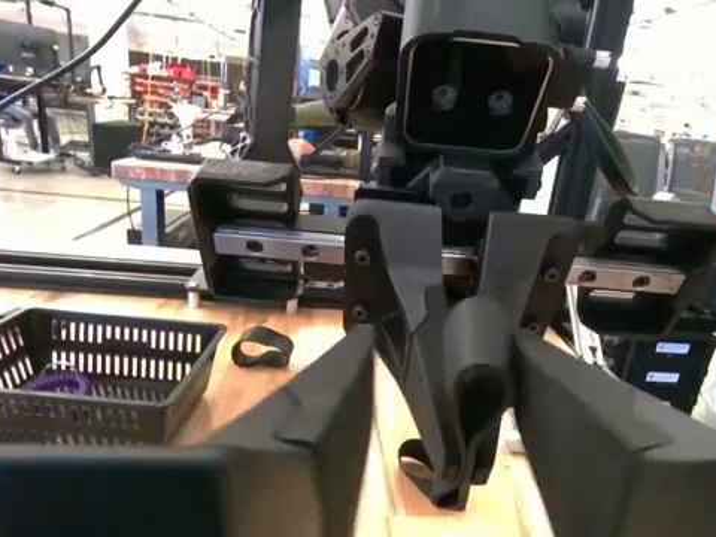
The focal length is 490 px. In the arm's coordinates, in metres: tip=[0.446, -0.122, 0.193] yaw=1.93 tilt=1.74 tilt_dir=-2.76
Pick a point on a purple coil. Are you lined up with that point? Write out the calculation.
Purple coil: at (60, 381)
Where the gripper would land if lowered straight down: (440, 365)
Error right in the picture ≈ -0.239 m
Error up in the picture ≈ 0.228 m (as if seen from straight overhead; perspective puts the point's pixel below the landing spot)
Picture right, in the arm's axes = (cos(yaw), sin(yaw)) = (cos(1.93), sin(1.93)) = (-0.352, 0.936)
Picture up, in the arm's axes = (-sin(yaw), cos(yaw)) = (-0.936, -0.352)
Move = error right × picture right + error up × picture up = -0.239 × (-0.352, 0.936) + 0.228 × (-0.936, -0.352) = (-0.129, -0.304) m
New position = tip + move = (0.446, -0.122) + (-0.129, -0.304) = (0.317, -0.426) m
Length of the move = √((-0.129)² + (-0.304)²) = 0.330 m
Lined up (within 0.02 m)? 0.330 ≥ 0.02, so no
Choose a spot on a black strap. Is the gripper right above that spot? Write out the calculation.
Black strap: at (260, 334)
Where the gripper would land if lowered straight down: (440, 365)
Error right in the picture ≈ -0.115 m
Error up in the picture ≈ 0.302 m
Picture right, in the arm's axes = (cos(yaw), sin(yaw)) = (cos(1.93), sin(1.93)) = (-0.352, 0.936)
Picture up, in the arm's axes = (-sin(yaw), cos(yaw)) = (-0.936, -0.352)
Move = error right × picture right + error up × picture up = -0.115 × (-0.352, 0.936) + 0.302 × (-0.936, -0.352) = (-0.242, -0.214) m
New position = tip + move = (0.446, -0.122) + (-0.242, -0.214) = (0.204, -0.336) m
Length of the move = √((-0.242)² + (-0.214)²) = 0.323 m
Lined up (within 0.02 m)? 0.323 ≥ 0.02, so no
